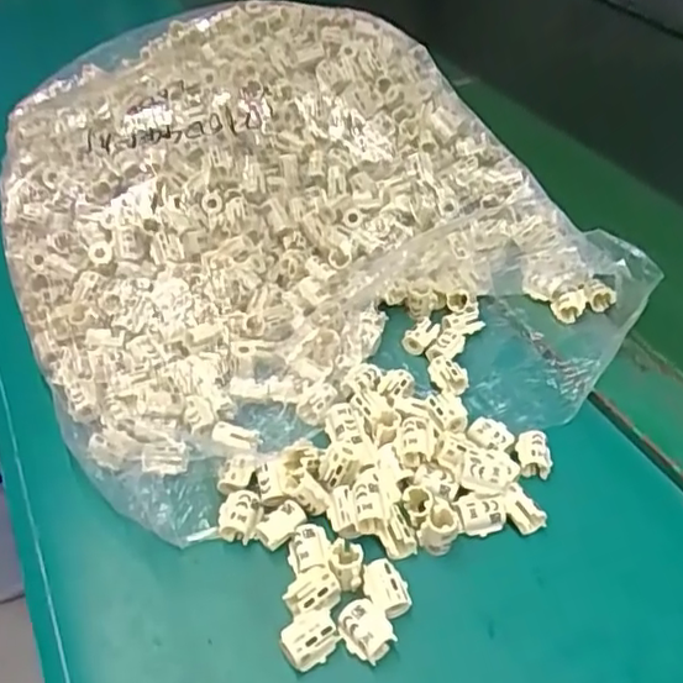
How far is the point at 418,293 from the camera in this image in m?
0.44

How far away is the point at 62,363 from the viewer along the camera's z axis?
381 mm

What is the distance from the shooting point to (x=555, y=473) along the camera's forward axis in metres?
0.36

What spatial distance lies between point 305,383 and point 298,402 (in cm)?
1.3

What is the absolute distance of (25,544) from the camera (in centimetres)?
32.8

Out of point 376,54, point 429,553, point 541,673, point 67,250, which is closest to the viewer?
point 541,673

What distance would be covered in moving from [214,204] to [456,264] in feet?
0.53

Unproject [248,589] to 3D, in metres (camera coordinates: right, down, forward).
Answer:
(-0.041, 0.110, 0.309)

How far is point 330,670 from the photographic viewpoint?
0.29m

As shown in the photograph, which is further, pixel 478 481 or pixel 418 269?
pixel 418 269

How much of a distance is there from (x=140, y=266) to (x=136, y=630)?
0.21 metres

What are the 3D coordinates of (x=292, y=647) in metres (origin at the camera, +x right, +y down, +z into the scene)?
(-0.020, 0.124, 0.282)

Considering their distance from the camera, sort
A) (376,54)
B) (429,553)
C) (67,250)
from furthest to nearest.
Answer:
(376,54), (67,250), (429,553)

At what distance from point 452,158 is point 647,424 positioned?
0.23 metres

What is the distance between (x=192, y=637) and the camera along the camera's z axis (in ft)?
0.96

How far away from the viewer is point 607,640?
0.30 m

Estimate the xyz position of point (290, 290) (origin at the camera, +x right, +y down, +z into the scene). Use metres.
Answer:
(-0.032, -0.032, 0.440)

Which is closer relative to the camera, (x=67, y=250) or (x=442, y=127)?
(x=67, y=250)

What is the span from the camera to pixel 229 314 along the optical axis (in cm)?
40.9

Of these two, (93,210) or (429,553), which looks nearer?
(429,553)

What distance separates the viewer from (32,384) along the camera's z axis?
412 mm

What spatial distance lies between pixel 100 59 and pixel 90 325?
0.29 metres

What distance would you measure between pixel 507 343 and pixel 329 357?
11.1 cm
